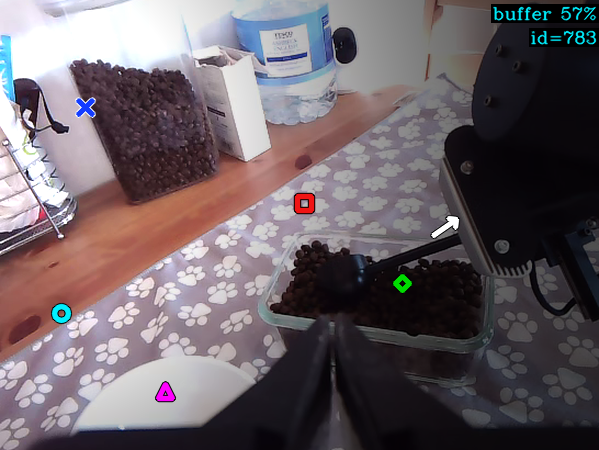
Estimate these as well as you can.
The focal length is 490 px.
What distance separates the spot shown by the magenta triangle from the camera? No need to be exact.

337 mm

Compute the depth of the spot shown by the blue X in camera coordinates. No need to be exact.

693 mm

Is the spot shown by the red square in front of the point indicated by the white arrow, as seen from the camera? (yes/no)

No

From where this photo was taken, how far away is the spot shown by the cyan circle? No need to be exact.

539 mm

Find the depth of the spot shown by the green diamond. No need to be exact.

439 mm

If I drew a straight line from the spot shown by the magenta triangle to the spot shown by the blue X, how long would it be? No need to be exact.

492 mm

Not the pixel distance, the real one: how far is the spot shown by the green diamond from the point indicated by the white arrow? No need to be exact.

194 mm

